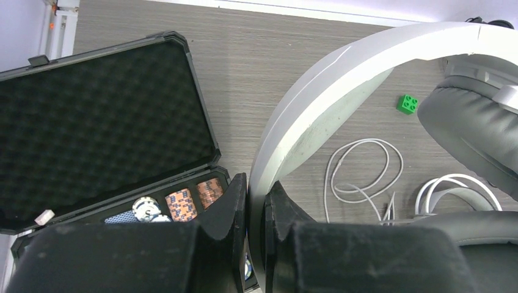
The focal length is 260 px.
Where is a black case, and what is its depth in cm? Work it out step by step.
Position in the image: (109, 140)
Endpoints: (75, 55), (117, 213)
Size in pixels = sqrt((117 - 75)**2 + (213 - 55)**2) = 163 px
Actual size ~ 23.7 cm
Distance = focal length * actual size / size in pixels = 260 * 23.7 / 163 = 37.8 cm
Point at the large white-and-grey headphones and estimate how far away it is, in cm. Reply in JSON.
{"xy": [468, 117], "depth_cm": 12.3}
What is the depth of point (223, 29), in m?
0.550
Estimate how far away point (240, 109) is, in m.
0.526
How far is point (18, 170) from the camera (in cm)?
35.8
